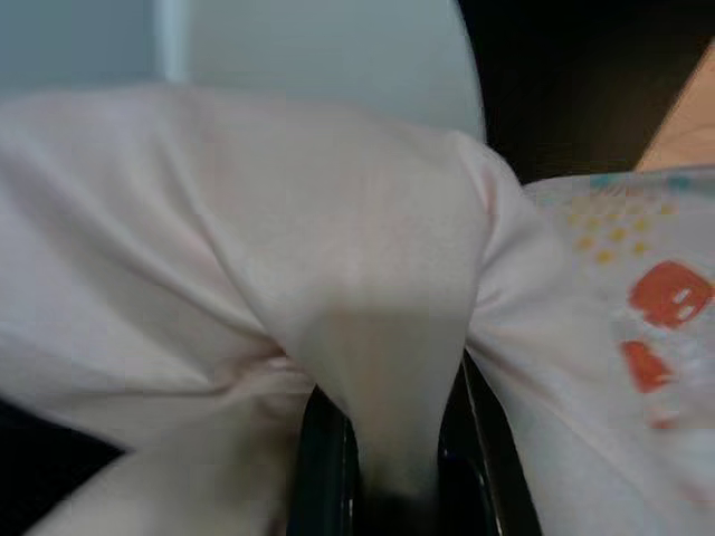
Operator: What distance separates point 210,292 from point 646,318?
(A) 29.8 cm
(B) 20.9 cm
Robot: B
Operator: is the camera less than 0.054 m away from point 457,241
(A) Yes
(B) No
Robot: B
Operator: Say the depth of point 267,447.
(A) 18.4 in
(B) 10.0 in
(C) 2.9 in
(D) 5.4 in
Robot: C
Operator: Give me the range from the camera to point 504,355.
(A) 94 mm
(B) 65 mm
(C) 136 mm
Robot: A
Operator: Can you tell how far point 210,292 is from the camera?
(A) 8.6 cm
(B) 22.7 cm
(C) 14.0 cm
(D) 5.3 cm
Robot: A
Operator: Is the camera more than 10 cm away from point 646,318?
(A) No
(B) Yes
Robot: B
